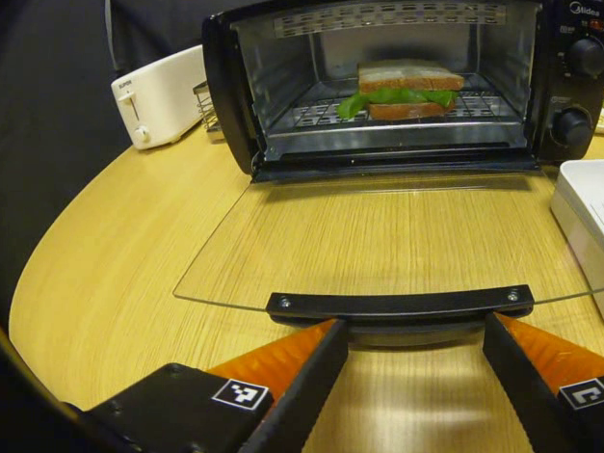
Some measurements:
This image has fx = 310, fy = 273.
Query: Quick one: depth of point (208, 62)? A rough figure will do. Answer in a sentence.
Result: From the viewpoint of this photo, point (208, 62) is 0.22 metres away.
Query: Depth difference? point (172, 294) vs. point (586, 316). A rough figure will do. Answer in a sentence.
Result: From the viewpoint, point (172, 294) is farther than point (586, 316) by approximately 0.12 metres.
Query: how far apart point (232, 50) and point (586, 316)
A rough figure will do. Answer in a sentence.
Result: The real-world distance between point (232, 50) and point (586, 316) is approximately 0.33 metres.
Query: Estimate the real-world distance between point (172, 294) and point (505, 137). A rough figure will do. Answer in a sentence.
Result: The estimated distance from point (505, 137) to point (172, 294) is 0.32 metres.
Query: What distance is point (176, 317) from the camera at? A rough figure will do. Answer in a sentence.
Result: Point (176, 317) sits 0.22 metres from the camera.
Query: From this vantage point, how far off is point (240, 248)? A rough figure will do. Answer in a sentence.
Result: The estimated depth of point (240, 248) from the camera is 0.26 metres.
